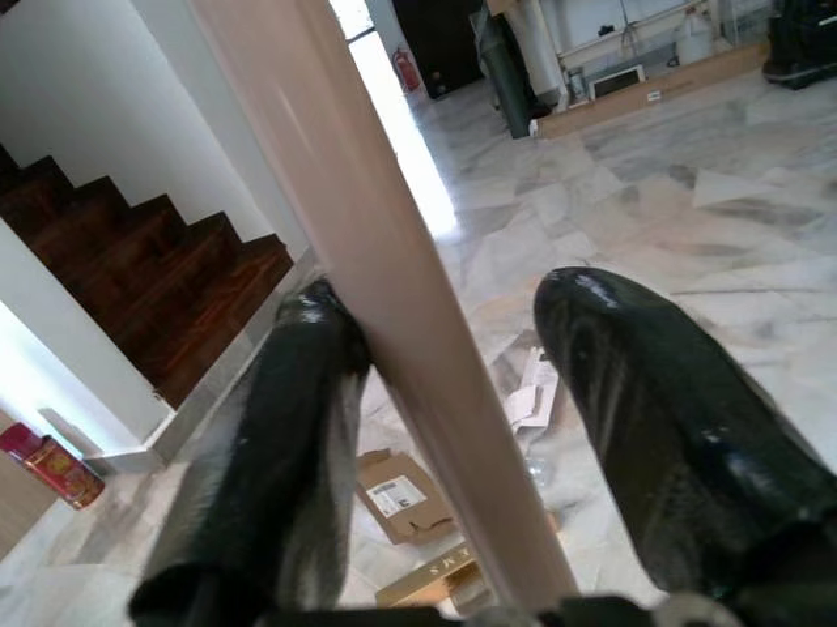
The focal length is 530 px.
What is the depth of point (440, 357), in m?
0.09
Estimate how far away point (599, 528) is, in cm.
87.5
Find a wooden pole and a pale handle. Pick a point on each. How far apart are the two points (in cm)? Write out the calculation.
Wooden pole: at (378, 274), depth ≈ 8.7 cm
Pale handle: at (378, 301), depth ≈ 8.9 cm
Gap in the image plane ≈ 0.4 cm
Depth gap = 8.9 - 8.7 = 0.2 cm
Distance = √(gap in the image plane² + depth gap²) = √(0.4² + 0.2²) = 0.4 cm
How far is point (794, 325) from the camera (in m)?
1.01
